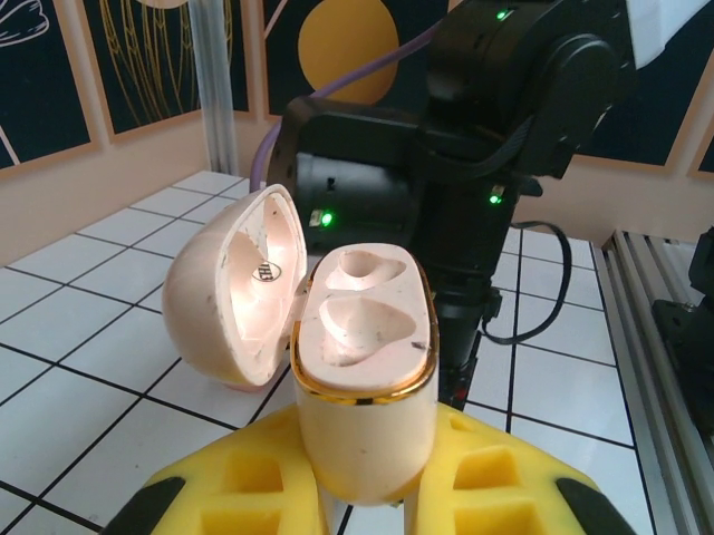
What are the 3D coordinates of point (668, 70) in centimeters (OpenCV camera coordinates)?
(42.6, -27.1, 59.3)

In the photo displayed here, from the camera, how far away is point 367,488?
67mm

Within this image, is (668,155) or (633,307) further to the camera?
(668,155)

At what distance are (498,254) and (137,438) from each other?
30.3 centimetres

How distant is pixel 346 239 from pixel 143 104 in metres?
0.647

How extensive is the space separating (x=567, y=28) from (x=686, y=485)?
350mm

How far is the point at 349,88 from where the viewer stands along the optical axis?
2.468ft

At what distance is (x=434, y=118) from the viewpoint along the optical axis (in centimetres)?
22.4

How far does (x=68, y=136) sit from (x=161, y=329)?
0.328m

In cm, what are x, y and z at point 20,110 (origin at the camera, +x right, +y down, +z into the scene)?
(-39.8, -18.9, 52.0)

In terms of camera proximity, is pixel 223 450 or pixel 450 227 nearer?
pixel 223 450

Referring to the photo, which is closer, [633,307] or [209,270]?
[209,270]

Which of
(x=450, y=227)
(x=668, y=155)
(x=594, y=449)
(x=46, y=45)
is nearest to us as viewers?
(x=450, y=227)

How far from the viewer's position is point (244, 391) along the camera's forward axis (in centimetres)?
38.8

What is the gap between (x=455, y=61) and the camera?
200 millimetres

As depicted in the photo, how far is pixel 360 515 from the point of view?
0.980 feet

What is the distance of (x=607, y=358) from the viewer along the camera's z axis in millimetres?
447

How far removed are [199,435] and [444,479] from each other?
32.9 centimetres

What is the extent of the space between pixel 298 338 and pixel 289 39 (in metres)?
0.797

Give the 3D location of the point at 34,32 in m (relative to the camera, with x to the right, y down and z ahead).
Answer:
(-0.378, -0.280, 0.516)

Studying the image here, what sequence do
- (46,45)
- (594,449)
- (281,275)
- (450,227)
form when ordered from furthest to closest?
(46,45), (594,449), (450,227), (281,275)

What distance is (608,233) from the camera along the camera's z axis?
2.352ft

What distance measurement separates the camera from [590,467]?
1.108ft
